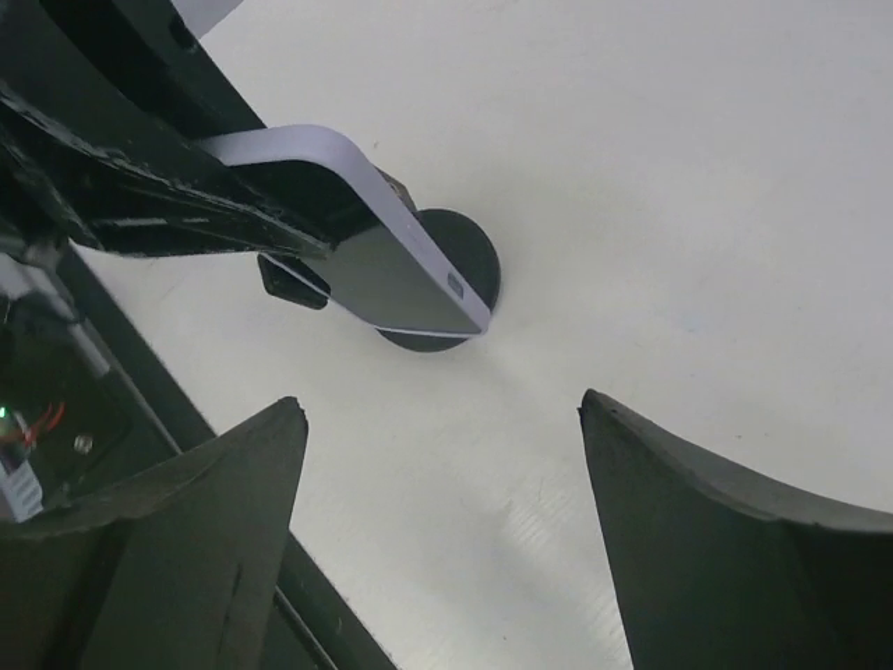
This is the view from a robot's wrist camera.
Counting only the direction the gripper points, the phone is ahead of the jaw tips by 3.1in.
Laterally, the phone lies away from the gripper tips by 0.9in left.
